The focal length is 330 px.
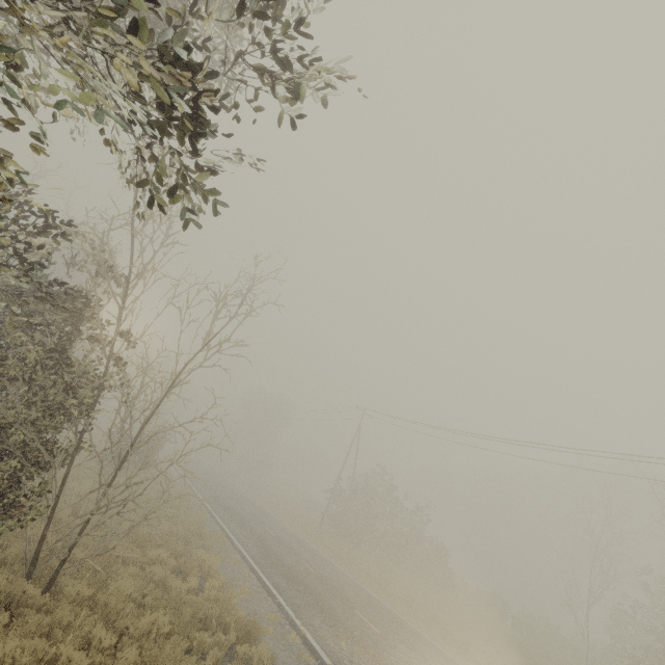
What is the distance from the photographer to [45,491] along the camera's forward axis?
719 centimetres

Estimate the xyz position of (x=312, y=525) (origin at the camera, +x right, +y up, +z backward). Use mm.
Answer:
(-1821, -17318, -29875)

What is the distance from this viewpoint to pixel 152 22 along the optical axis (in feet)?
19.9

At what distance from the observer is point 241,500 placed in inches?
1124

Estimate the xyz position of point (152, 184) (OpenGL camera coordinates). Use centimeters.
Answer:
(-165, 135, -304)

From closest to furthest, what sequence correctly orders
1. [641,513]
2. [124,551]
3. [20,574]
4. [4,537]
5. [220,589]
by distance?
[20,574] → [4,537] → [124,551] → [220,589] → [641,513]

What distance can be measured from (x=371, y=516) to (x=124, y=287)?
27.7 metres

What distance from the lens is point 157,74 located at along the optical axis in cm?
221

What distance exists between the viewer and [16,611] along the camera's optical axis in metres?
6.80

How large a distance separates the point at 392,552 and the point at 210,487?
52.2ft

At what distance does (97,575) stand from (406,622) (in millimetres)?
13576

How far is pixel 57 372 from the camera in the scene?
7.62 m

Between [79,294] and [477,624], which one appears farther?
[477,624]

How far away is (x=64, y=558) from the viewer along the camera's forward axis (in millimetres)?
7570

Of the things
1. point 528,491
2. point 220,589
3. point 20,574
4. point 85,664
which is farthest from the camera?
point 528,491

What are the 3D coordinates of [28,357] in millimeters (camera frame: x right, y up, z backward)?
(-6706, -562, -7336)

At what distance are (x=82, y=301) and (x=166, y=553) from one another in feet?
28.4

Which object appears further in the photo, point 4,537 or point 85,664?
point 4,537

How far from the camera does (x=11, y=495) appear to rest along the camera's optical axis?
24.6 ft

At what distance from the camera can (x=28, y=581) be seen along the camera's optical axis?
7.00 m

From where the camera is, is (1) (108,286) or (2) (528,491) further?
(2) (528,491)
